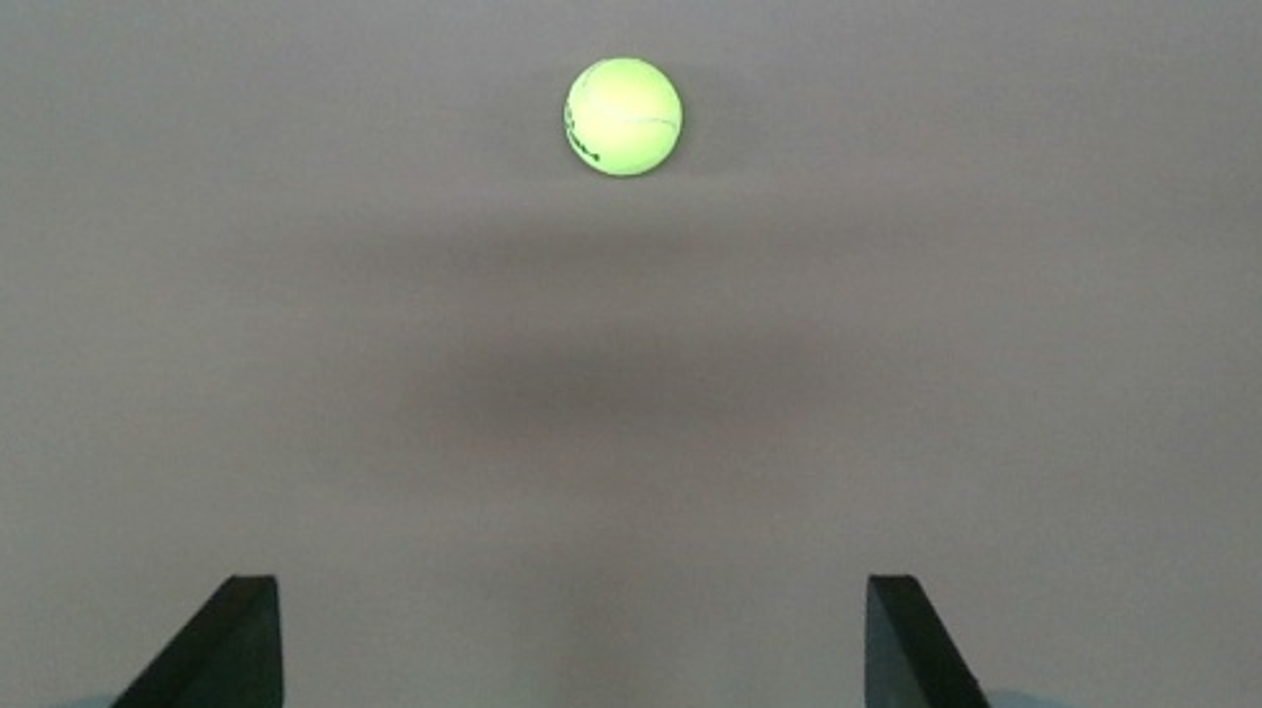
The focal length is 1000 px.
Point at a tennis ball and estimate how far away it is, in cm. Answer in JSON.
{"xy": [622, 114], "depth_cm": 53.4}
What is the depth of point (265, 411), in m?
0.631
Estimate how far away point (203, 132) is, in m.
0.591
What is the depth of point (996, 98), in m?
0.587
